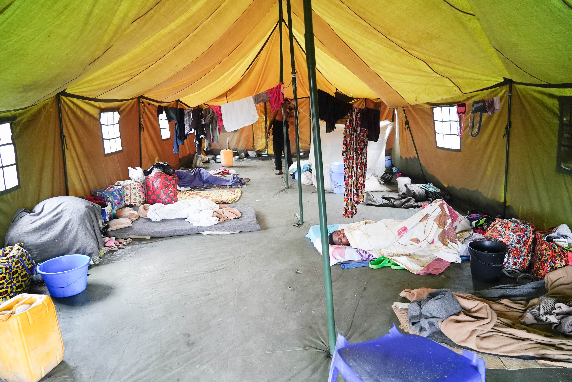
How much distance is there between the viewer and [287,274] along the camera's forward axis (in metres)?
3.73

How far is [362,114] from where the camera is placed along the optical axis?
4.73 meters

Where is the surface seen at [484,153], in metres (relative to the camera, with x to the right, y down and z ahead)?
(2.72, -0.52, 5.10)

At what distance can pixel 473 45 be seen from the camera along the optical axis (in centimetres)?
297

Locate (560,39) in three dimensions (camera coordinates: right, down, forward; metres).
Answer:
(1.62, -0.90, 2.21)

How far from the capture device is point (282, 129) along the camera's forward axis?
8.63m

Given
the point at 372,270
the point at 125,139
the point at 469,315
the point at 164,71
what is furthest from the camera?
the point at 125,139

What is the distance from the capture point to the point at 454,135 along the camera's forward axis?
5918 mm

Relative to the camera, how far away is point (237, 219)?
5.38 metres

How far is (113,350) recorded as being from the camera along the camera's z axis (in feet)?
8.52

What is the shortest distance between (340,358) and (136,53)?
3.55 meters

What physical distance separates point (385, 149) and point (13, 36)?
23.4ft

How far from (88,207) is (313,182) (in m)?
4.65

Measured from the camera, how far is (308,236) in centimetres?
472

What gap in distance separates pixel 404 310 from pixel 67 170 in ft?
14.9

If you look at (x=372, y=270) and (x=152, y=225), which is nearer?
(x=372, y=270)

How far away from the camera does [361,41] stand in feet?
13.6

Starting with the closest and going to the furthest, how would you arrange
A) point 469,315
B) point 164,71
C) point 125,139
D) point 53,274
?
1. point 469,315
2. point 53,274
3. point 164,71
4. point 125,139

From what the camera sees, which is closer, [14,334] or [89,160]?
[14,334]

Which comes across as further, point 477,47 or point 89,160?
point 89,160

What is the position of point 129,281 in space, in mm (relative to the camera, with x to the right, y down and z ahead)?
(-1566, 900, 3680)

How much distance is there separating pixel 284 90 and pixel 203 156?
18.6 feet

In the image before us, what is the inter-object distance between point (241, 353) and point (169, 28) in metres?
2.95
